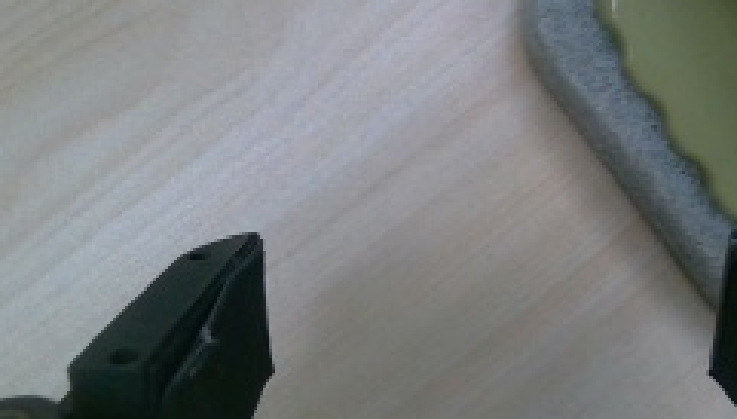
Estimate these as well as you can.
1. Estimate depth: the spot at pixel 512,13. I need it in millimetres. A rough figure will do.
167
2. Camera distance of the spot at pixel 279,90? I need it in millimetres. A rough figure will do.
163
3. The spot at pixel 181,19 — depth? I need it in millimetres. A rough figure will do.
163
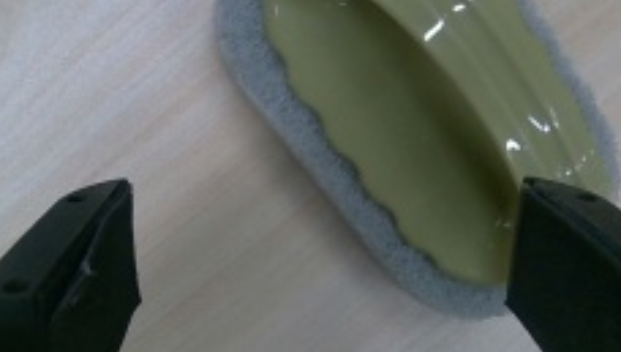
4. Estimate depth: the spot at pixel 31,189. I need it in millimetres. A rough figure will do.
164
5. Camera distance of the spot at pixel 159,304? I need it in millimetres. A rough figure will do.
176
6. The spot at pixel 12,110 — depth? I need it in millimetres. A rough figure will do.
161
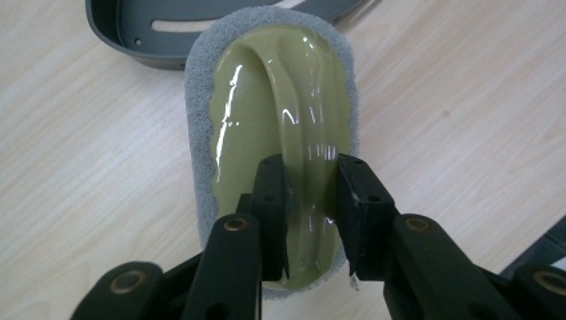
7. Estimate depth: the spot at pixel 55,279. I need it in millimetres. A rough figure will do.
219
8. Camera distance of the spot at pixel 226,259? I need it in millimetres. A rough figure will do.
60
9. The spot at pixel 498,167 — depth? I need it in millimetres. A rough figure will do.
253
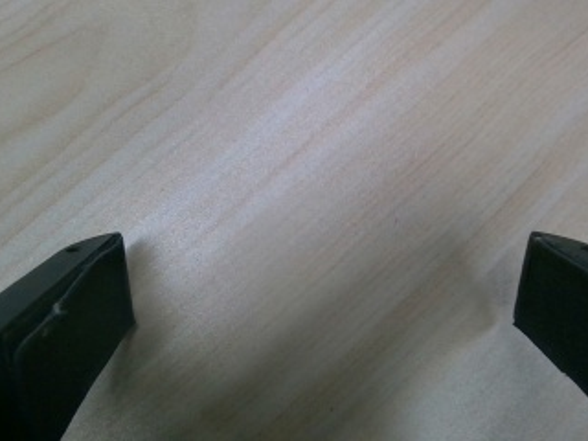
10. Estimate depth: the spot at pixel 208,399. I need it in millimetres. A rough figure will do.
95
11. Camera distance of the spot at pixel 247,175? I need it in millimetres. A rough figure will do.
104
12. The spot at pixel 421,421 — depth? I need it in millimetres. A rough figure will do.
99
